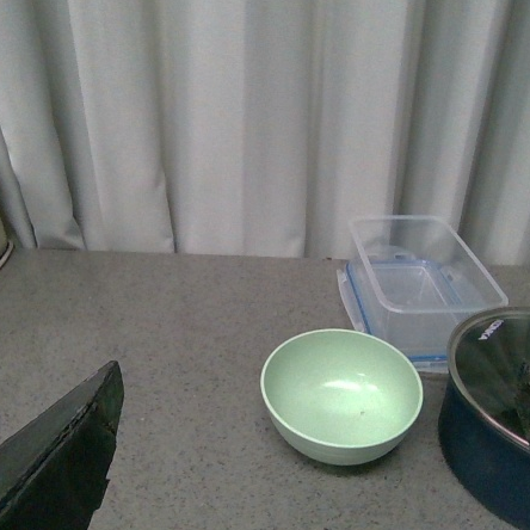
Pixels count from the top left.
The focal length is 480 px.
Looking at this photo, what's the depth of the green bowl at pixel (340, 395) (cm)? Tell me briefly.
The depth is 44.2 cm.
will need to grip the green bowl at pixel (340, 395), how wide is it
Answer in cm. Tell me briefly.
Best guess: 13.1 cm.
